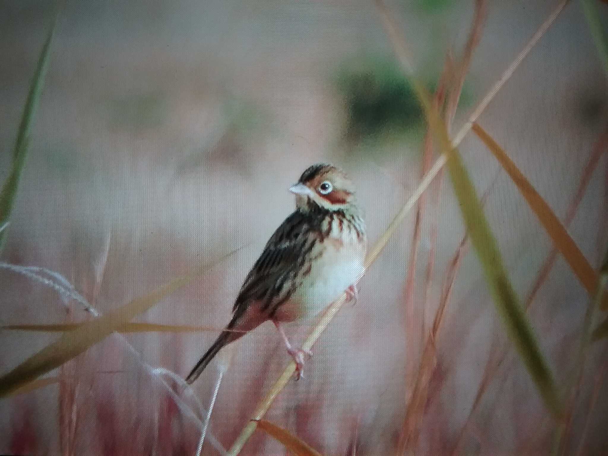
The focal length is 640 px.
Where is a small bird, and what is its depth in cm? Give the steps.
Location: (301, 262)
Opposite edges: (191, 382), (352, 183)
Size in the image = √((352 − 191)² + (382 − 183)²) = 256 px
True size ≈ 13.2 cm
Distance from the camera = focal length × true size ÷ size in the image = 640 × 13.2 ÷ 256 = 33.0 cm
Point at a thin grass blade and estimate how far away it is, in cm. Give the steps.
Location: (484, 239)
Opposite edges: (384, 11), (557, 415)
Size in the image = √((557 − 384)² + (415 − 11)²) = 439 px
True size ≈ 23.2 cm
Distance from the camera = focal length × true size ÷ size in the image = 640 × 23.2 ÷ 439 = 33.8 cm
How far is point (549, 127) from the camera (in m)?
0.34
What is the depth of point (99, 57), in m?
0.34
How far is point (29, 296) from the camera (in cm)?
32.8
